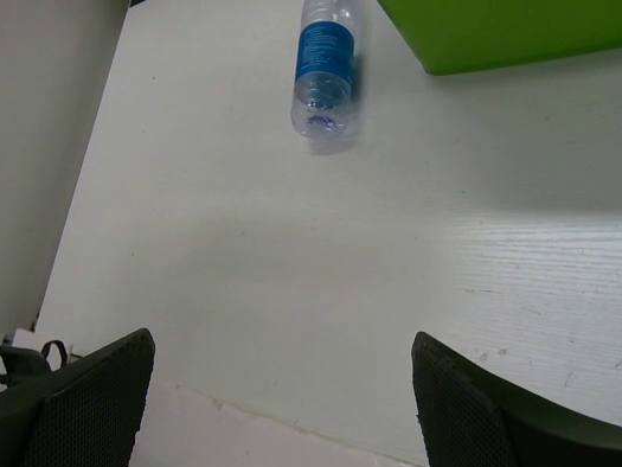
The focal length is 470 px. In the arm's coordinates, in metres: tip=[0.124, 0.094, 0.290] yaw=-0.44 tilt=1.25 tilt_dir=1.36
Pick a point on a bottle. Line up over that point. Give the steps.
Bottle: at (322, 109)
Going straight down, the gripper lands at: (491, 395)
Offset right in the picture ≈ -0.128 m
Offset up in the picture ≈ 0.298 m
Picture right, in the arm's axes = (cos(yaw), sin(yaw)) = (cos(-0.44), sin(-0.44)) = (0.905, -0.426)
Picture up, in the arm's axes = (-sin(yaw), cos(yaw)) = (0.426, 0.905)
Move = offset right × picture right + offset up × picture up = -0.128 × (0.905, -0.426) + 0.298 × (0.426, 0.905) = (0.011, 0.324) m
Target = tip + move = (0.124, 0.094) + (0.011, 0.324) = (0.135, 0.418) m
Length of the move = √(0.011² + 0.324²) = 0.324 m
Lined up to begin with (within 0.02 m)? 0.324 ≥ 0.02, so no
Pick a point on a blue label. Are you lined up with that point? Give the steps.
Blue label: at (326, 44)
Going straight down, the gripper lands at: (491, 395)
Offset right in the picture ≈ -0.111 m
Offset up in the picture ≈ 0.361 m
Picture right, in the arm's axes = (cos(yaw), sin(yaw)) = (cos(-0.44), sin(-0.44)) = (0.905, -0.426)
Picture up, in the arm's axes = (-sin(yaw), cos(yaw)) = (0.426, 0.905)
Move = offset right × picture right + offset up × picture up = -0.111 × (0.905, -0.426) + 0.361 × (0.426, 0.905) = (0.053, 0.374) m
Target = tip + move = (0.124, 0.094) + (0.053, 0.374) = (0.177, 0.468) m
Length of the move = √(0.053² + 0.374²) = 0.378 m
Lined up (within 0.02 m)? 0.378 ≥ 0.02, so no
